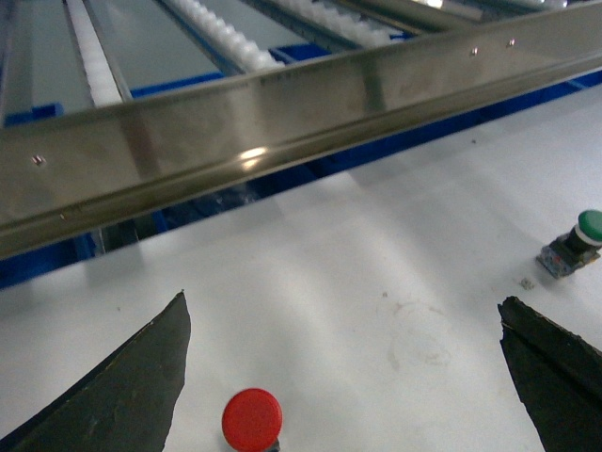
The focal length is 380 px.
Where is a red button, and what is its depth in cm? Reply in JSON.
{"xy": [252, 418], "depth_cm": 23.5}
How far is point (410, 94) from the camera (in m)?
0.389
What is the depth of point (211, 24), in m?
0.486
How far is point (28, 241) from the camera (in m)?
0.296
